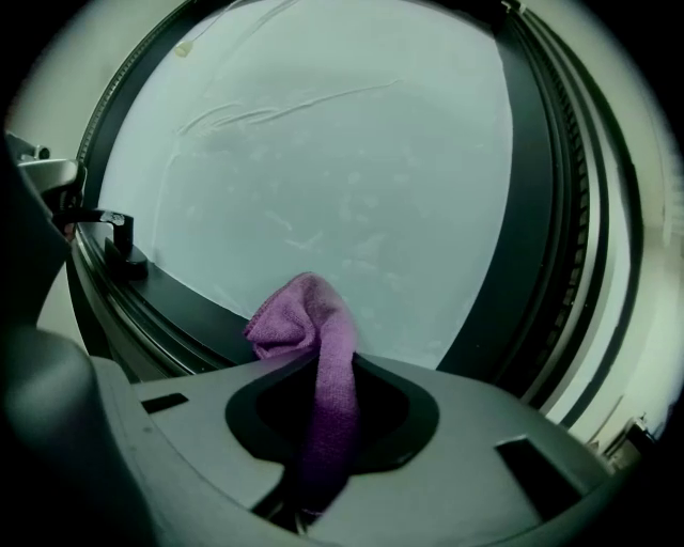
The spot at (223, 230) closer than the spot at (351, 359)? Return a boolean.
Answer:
False
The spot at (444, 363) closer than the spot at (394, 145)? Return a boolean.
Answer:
False
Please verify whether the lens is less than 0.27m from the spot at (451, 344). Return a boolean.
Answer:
True
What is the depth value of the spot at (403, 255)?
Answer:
0.131m
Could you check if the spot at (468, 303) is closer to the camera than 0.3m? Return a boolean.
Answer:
True
